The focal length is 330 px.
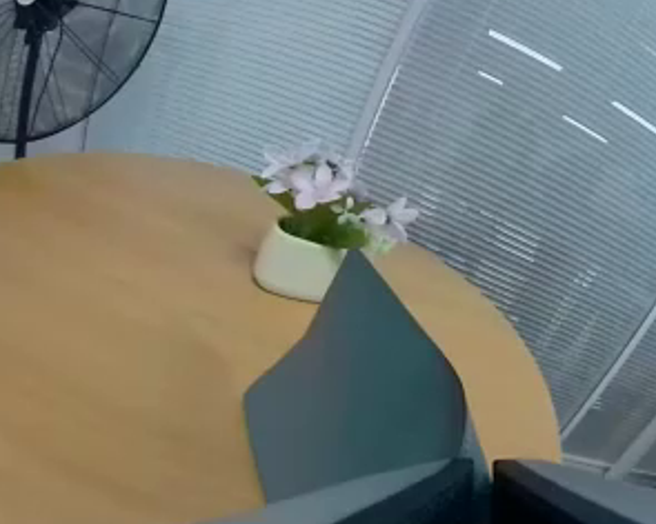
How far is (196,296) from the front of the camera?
15.82 inches

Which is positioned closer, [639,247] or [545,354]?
[639,247]

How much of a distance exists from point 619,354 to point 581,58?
996 millimetres

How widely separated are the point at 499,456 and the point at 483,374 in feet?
0.460

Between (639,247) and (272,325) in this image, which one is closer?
(272,325)

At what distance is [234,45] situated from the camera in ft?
3.277

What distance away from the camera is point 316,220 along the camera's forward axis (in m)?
0.419

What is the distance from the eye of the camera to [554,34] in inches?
26.70

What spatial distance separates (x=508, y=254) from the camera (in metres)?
0.890

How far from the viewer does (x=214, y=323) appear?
1.212 ft

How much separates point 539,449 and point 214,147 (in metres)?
1.159

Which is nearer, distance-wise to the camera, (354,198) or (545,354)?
(354,198)

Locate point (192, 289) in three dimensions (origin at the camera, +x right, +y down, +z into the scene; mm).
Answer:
(-157, 30, 412)

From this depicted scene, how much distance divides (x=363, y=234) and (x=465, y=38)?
74.2 centimetres

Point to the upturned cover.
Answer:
(354,394)

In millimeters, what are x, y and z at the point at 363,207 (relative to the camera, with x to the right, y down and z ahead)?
(40, -64, 405)

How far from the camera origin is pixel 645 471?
867 millimetres

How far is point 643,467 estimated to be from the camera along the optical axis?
0.865m
